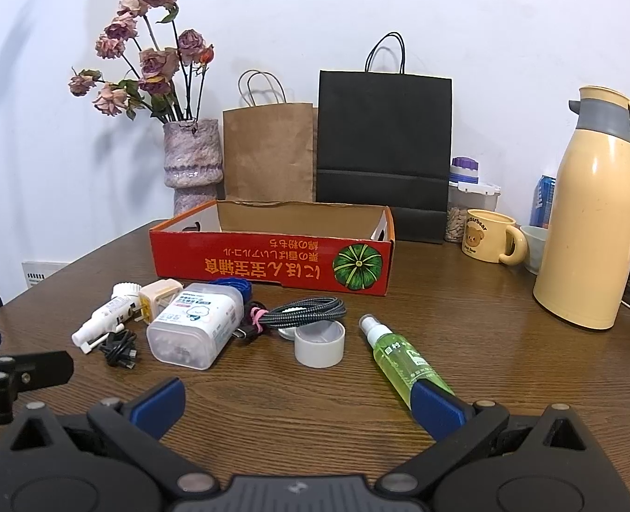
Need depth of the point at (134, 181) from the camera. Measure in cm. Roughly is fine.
Somewhere near 85 cm.
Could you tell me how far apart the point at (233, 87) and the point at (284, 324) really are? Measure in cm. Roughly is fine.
Just about 65 cm.
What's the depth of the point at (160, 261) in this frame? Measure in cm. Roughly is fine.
Maybe 46 cm.
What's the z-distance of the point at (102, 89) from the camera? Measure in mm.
Roughly 545 mm.
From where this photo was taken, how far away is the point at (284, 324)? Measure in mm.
Somewhere near 303 mm.
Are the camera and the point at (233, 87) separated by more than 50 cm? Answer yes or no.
yes
